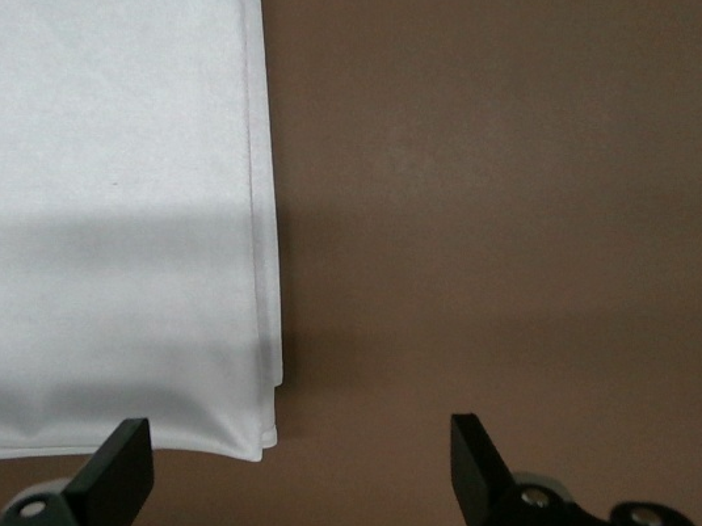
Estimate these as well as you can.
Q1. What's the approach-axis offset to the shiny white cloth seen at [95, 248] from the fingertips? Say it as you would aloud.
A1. thirteen centimetres

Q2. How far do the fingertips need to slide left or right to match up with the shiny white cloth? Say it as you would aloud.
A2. left: thirteen centimetres

